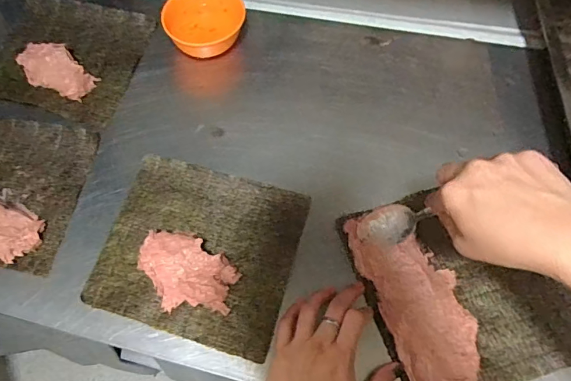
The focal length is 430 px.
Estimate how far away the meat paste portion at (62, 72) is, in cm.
56.3
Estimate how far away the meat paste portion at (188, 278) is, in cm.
44.2
